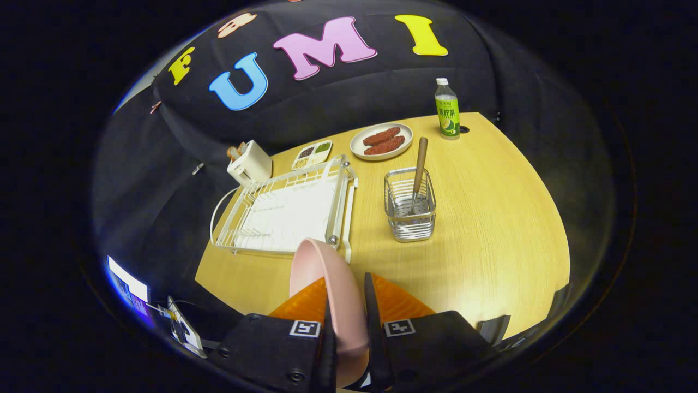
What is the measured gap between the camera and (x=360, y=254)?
0.32m

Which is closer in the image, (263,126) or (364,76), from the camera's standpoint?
(364,76)

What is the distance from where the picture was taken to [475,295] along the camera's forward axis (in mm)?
189

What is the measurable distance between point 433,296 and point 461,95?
2.766 feet

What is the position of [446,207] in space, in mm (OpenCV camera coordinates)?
(180, 7, 312)

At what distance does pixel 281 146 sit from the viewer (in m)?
0.81

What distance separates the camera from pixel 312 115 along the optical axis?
2.201ft

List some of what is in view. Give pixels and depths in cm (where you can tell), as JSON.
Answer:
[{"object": "pink plate", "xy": [331, 284]}, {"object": "lit screen", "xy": [128, 286]}, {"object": "spoon", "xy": [419, 164], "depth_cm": 25.6}, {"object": "small divided dish", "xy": [312, 155], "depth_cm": 61.8}, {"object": "metal wire basket", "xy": [409, 207]}, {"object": "white wire dish rack", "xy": [283, 210]}]

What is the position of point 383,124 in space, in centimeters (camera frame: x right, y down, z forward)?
(10.2, -30.9, 54.3)

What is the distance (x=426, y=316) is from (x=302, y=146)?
2.674 feet

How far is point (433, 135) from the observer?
46.2 cm

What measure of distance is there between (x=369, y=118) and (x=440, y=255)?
2.175 feet

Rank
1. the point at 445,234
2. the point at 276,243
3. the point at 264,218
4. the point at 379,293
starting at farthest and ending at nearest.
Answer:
the point at 264,218
the point at 276,243
the point at 445,234
the point at 379,293

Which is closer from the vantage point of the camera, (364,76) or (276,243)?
(276,243)

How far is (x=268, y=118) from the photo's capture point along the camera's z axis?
67.4 cm

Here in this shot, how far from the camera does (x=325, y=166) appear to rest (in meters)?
0.43

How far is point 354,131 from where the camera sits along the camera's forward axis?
0.65m

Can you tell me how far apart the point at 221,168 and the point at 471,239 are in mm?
1278
